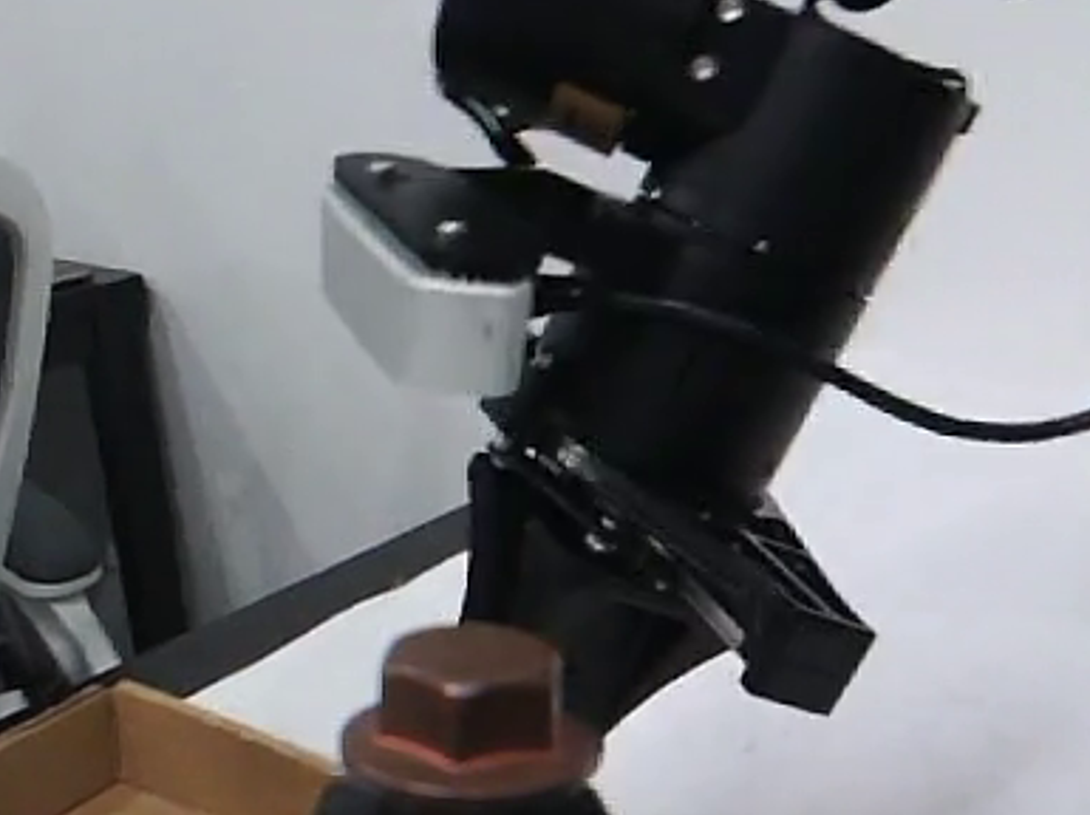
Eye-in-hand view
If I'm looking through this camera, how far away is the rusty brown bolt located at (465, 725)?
101 millimetres, roughly.

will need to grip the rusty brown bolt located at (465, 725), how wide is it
The rusty brown bolt located at (465, 725): about 16 millimetres.

